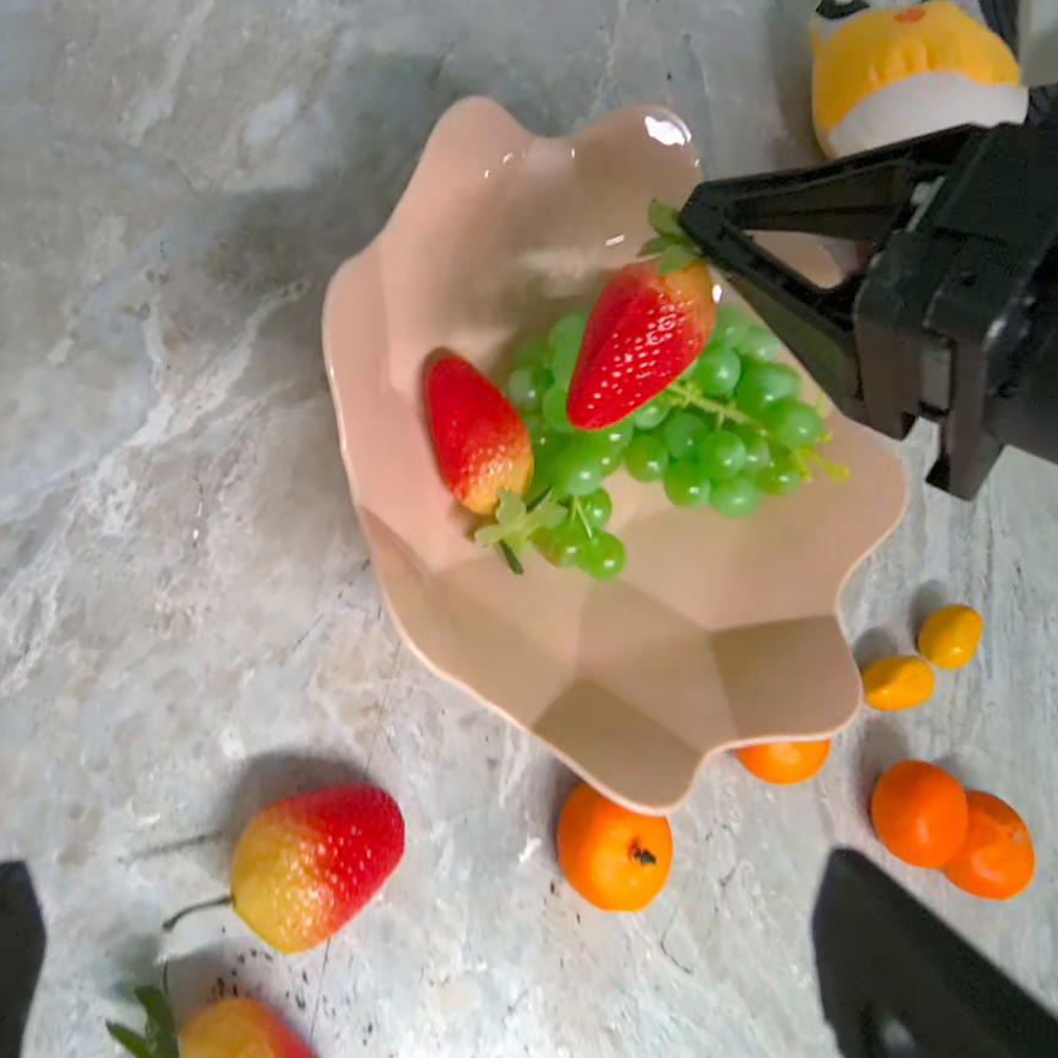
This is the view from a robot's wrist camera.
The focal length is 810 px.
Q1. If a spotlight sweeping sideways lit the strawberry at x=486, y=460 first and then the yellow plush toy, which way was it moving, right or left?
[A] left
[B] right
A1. B

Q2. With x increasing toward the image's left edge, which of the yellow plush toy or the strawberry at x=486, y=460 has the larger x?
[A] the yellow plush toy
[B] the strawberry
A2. B

